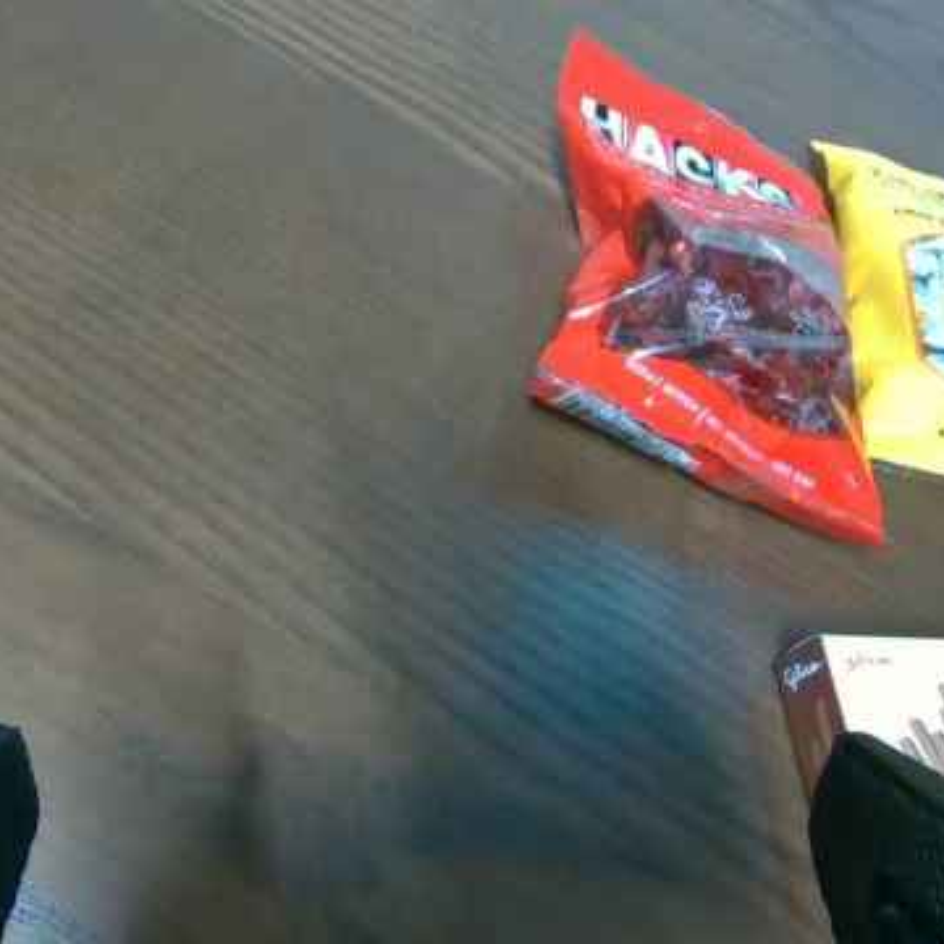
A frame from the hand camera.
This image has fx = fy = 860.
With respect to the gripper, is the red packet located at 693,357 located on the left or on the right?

right

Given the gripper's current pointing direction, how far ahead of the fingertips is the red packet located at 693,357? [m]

0.146 m

